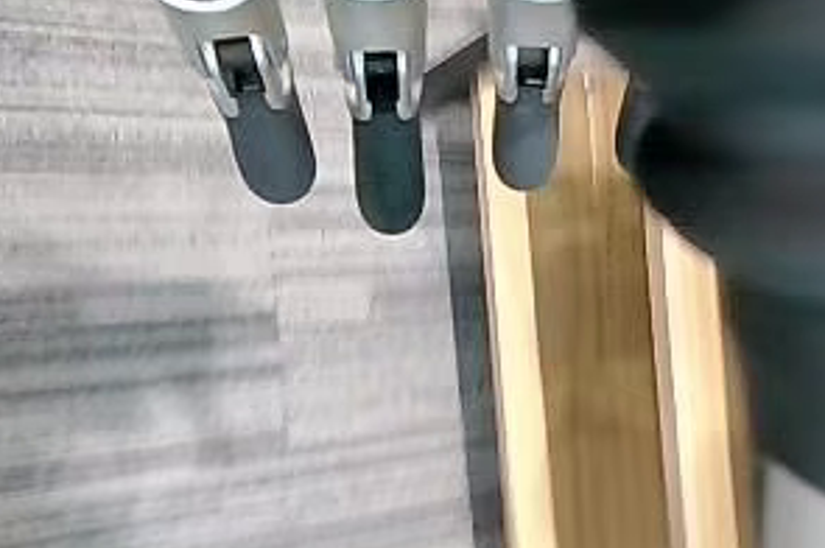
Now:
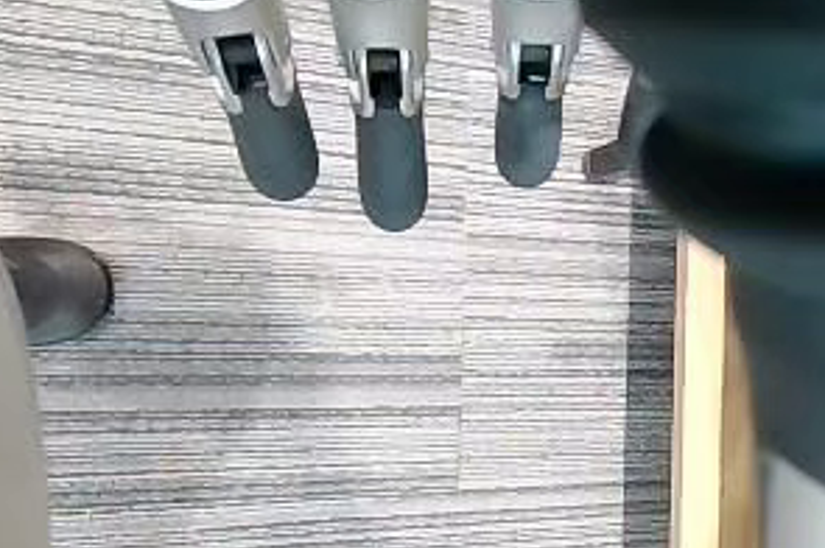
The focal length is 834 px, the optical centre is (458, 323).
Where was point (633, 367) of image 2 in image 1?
[458, 311]
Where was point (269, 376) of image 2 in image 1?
[61, 352]
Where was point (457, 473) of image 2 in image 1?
[285, 433]
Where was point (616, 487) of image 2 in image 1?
[453, 429]
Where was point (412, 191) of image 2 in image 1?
on the gripper
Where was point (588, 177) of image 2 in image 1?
hidden
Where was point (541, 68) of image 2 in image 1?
on the gripper
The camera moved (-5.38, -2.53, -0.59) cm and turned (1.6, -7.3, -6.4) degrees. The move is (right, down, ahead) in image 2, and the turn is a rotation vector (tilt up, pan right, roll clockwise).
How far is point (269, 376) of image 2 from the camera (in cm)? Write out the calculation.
Same point in image 1: (61, 352)
Lens distortion: small
With the camera's turn undone = (61, 352) rotated by (-1.6, 7.3, 6.4) degrees = (182, 337)
Shift in x = 182 - 269 = -87 px
Pixels from centre = 182 - 458 = -276 px
Depth = (focal length * move right - pixels from centre * move ahead) / shift = (834 * (-5.38) - (-276) * (-0.59)) / (-87) = (-4486.92 - 162.84) / (-87) = -4649.76 / (-87) = 53.4 cm
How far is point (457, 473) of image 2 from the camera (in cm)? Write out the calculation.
Same point in image 1: (285, 433)
Lens distortion: small
With the camera's turn undone = (285, 433) rotated by (-1.6, 7.3, 6.4) degrees = (381, 441)
Shift in x = 381 - 457 = -76 px
Pixels from centre = 381 - 458 = -77 px
Depth = (focal length * move right - pixels from centre * move ahead) / shift = (834 * (-5.38) - (-77) * (-0.59)) / (-76) = (-4486.92 - 45.43) / (-76) = -4532.35 / (-76) = 59.6 cm
